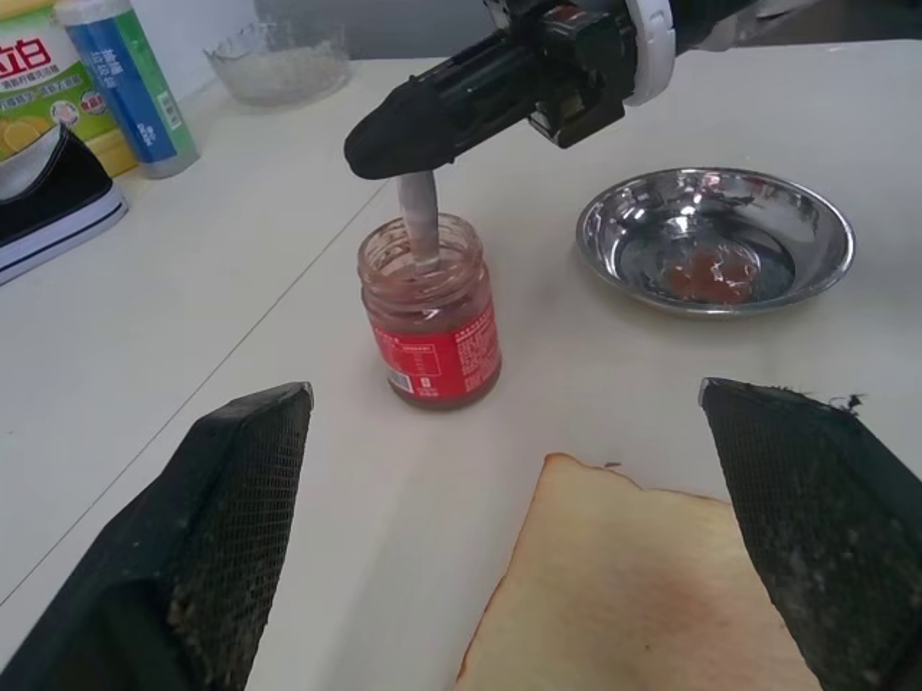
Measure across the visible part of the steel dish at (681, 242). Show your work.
True size ≈ 13.6 cm
Endpoints: (578, 242), (855, 242)
Size in pixels = 855 − 578 = 277 px
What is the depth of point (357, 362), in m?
0.305
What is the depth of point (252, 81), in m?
0.612
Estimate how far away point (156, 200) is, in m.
0.505
